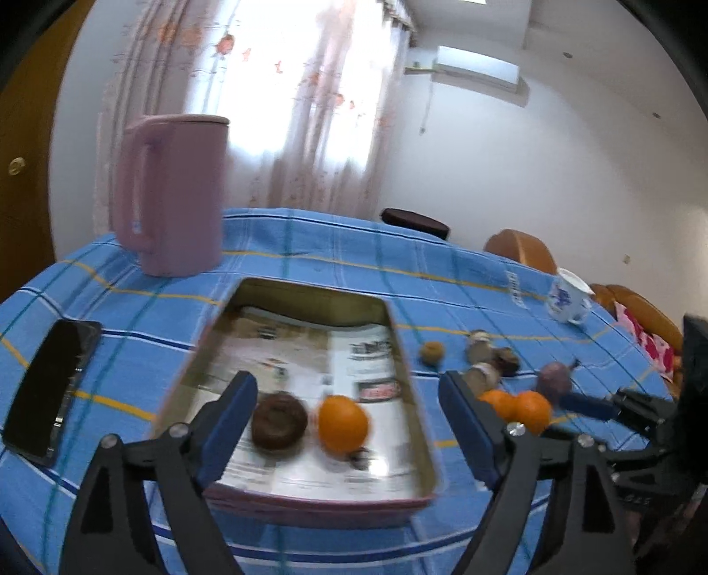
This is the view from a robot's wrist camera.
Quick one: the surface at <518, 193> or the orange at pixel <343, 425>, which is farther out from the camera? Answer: surface at <518, 193>
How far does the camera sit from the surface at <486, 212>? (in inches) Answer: 88.4
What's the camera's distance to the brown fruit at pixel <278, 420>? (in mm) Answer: 147
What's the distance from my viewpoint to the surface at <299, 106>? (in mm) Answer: 1133
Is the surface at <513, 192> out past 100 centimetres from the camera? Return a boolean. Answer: True
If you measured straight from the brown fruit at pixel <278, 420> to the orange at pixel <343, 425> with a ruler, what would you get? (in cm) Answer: 3.8
